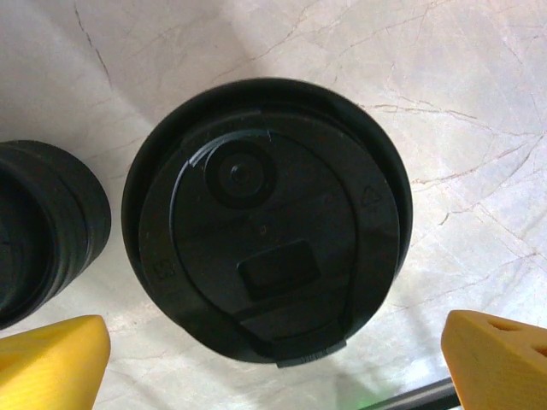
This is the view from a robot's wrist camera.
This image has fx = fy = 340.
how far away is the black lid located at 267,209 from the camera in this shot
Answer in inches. About 3.6 inches from the camera.
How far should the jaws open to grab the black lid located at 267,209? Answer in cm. Looks like 8.4 centimeters.
